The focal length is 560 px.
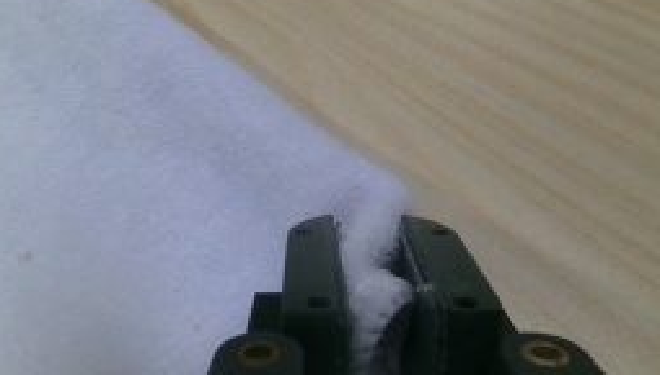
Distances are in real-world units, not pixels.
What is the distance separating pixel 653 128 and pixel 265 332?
0.326 feet

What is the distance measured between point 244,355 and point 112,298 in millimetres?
53

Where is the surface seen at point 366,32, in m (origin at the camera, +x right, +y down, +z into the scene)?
(0.009, -0.040, 0.151)

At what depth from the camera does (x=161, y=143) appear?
0.428ft

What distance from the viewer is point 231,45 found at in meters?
0.157

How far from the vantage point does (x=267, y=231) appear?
107 mm

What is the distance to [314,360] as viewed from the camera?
7.1cm

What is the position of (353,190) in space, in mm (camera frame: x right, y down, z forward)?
(4, 1, 105)

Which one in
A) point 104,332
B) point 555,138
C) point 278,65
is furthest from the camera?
point 278,65

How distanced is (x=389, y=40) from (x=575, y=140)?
5.3cm

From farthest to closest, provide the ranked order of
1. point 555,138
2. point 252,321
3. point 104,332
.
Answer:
point 555,138
point 104,332
point 252,321

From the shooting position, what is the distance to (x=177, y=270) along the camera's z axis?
108 mm

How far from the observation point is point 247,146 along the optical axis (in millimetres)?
121

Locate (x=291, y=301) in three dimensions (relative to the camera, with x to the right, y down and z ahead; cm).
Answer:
(-0.5, 1.5, 7.3)

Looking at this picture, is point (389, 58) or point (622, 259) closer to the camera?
point (622, 259)

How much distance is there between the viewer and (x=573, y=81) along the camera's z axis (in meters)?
0.132

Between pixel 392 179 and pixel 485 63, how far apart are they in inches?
1.57

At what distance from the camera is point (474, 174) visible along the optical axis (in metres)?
0.126

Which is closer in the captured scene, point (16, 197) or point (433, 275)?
point (433, 275)

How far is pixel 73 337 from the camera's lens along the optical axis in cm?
10.5

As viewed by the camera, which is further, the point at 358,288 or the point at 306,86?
the point at 306,86

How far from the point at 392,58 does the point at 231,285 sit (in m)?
0.075

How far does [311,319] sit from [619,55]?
0.344 ft
